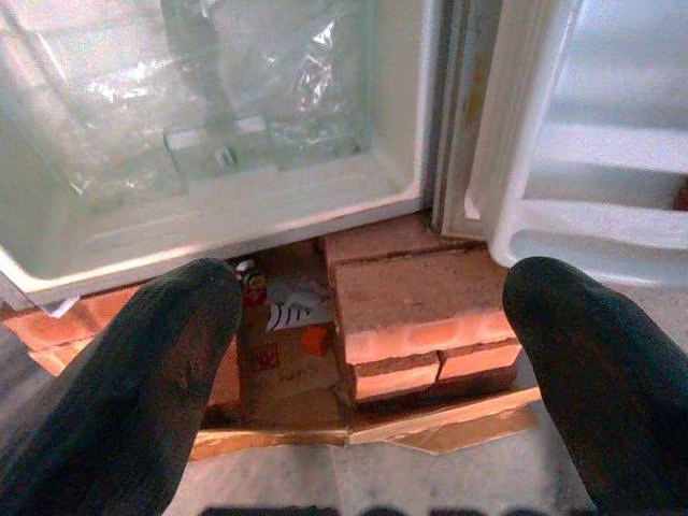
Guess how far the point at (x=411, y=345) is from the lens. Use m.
0.439m.
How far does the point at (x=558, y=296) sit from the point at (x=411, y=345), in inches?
14.5in.
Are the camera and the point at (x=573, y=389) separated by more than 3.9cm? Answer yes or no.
Yes.
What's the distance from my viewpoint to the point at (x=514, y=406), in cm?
52.4cm.
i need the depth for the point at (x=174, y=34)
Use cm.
38.9cm.
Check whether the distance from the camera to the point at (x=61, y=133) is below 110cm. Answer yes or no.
Yes.
